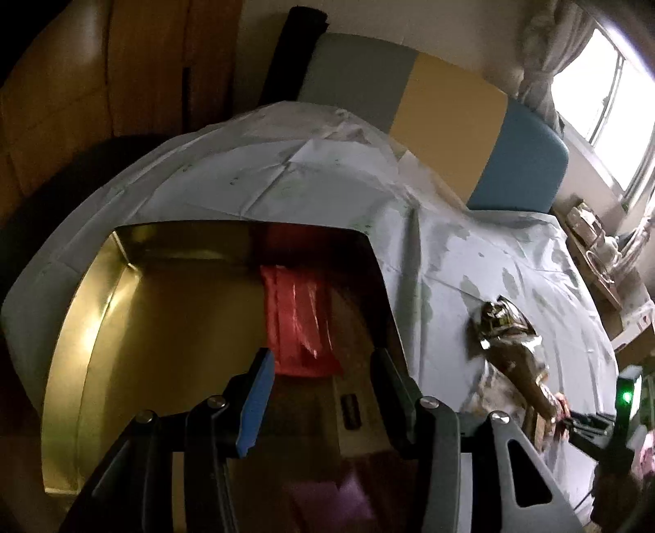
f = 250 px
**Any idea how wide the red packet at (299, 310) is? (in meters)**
0.054 meters

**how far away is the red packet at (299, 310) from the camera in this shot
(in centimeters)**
21.3 centimeters

